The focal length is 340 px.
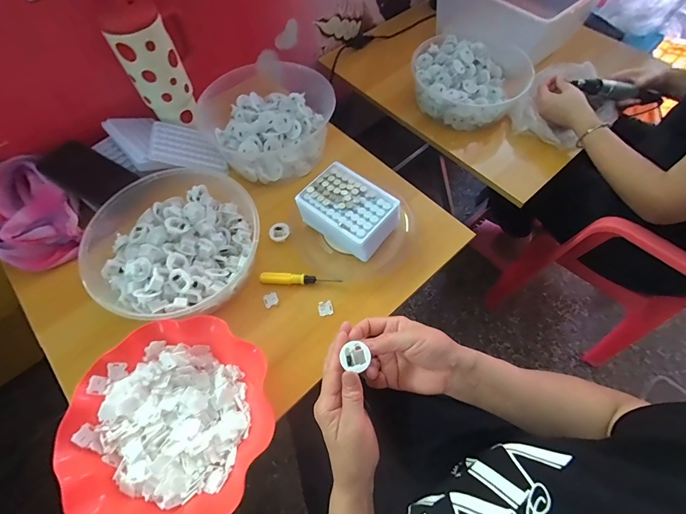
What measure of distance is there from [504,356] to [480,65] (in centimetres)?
79.3

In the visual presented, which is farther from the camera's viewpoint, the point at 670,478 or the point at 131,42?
the point at 131,42

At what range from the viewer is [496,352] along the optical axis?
1.024m

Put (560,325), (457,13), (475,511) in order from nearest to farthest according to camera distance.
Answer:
(475,511), (457,13), (560,325)

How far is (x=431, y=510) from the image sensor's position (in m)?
0.311

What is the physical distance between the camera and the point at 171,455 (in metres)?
0.377

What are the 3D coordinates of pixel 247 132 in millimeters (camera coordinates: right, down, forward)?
(-168, -220, 596)

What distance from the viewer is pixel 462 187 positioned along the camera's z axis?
1291 millimetres

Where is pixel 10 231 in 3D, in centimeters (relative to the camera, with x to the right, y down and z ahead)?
(-48.5, -3.7, 49.4)

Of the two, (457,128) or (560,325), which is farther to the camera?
(560,325)

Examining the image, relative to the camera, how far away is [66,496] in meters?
0.343

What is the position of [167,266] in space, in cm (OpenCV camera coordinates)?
(-23.7, 1.3, 45.8)

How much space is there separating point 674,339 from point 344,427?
1252mm

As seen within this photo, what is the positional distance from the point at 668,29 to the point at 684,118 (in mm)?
692

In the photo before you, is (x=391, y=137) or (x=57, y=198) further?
(x=391, y=137)

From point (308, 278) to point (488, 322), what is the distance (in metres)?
0.775

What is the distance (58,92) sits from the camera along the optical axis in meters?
0.588

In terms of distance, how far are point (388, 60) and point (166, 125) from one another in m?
0.590

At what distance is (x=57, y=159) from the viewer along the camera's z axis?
570 millimetres

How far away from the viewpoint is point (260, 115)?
61.6cm

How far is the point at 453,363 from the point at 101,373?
41.1cm

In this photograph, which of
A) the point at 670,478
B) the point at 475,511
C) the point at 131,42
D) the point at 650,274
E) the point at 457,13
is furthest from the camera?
the point at 457,13

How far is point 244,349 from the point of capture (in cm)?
41.3
